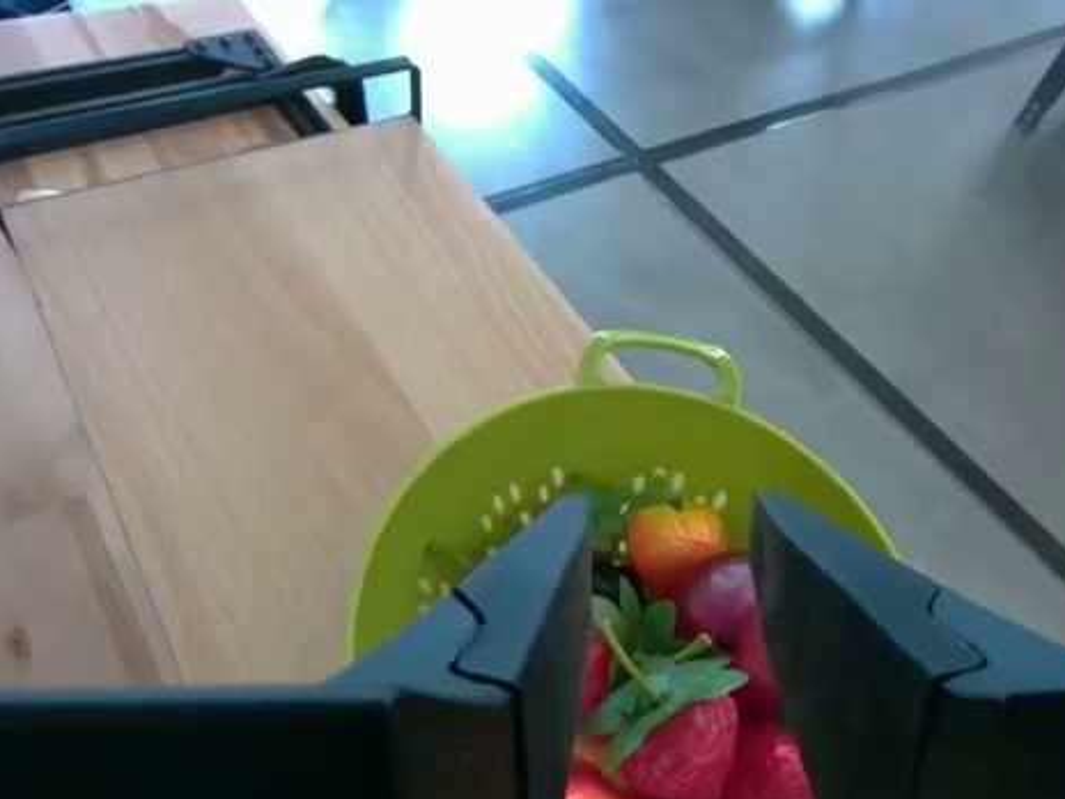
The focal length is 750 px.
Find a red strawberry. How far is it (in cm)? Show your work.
Position in the image: (673, 770)
Edges: (661, 723), (722, 784)
Size in pixels = √((722 − 661)² + (784 − 723)²) = 86 px
True size ≈ 2.0 cm
Depth = focal length × true size / size in pixels = 750 × 2.0 / 86 = 17.4 cm
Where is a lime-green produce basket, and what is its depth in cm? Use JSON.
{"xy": [607, 432], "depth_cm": 24.0}
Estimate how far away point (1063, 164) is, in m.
2.61
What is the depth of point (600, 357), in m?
0.23
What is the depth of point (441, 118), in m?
2.18
